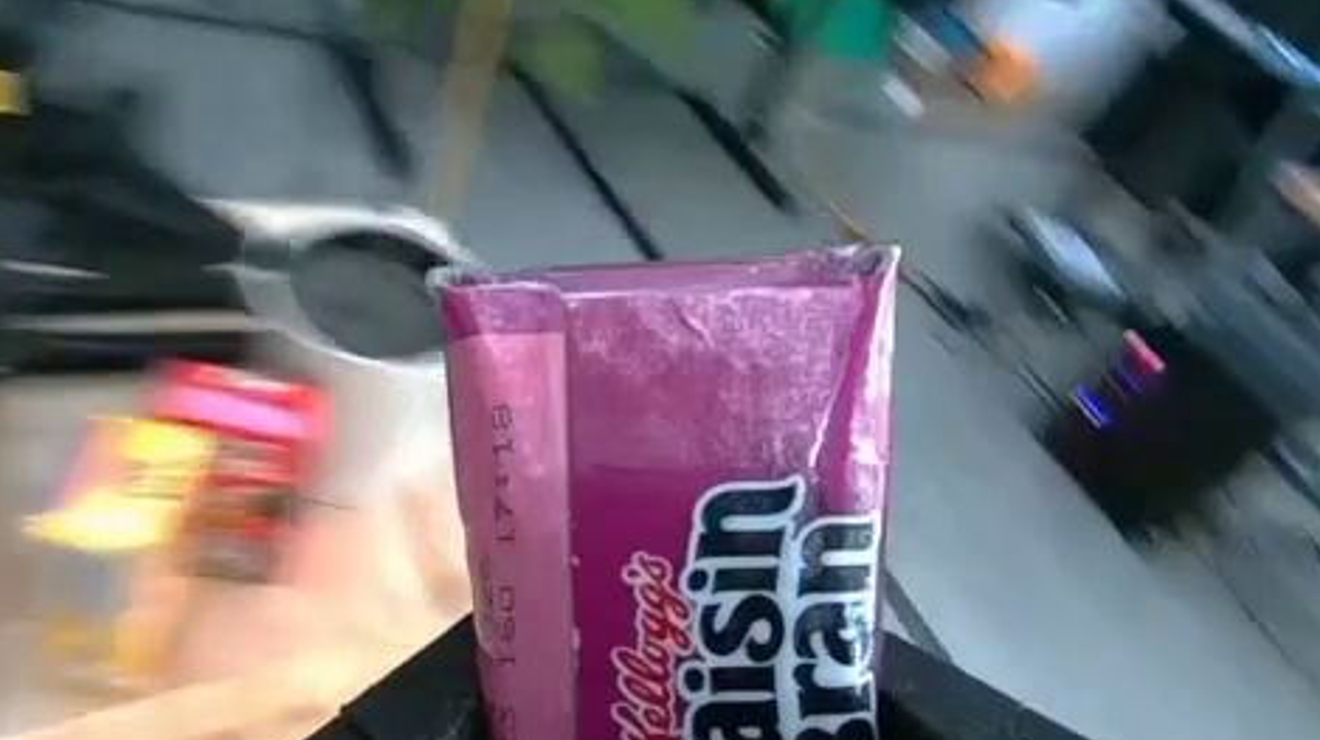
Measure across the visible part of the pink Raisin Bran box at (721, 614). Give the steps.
Physical size ≈ 3.3 cm
Edge pixels: (477, 614), (876, 614)
Apparent size = 876 - 477 = 399 px
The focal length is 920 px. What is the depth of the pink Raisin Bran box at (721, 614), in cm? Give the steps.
Distance from the camera = focal length × physical size / apparent size = 920 × 3.3 / 399 = 7.6 cm
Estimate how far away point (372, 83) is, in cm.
272.7
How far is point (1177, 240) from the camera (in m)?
3.284
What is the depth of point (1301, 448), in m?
2.779
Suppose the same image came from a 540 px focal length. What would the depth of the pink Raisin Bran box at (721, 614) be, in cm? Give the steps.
Distance from the camera = focal length × physical size / apparent size = 540 × 3.3 / 399 = 4.5 cm
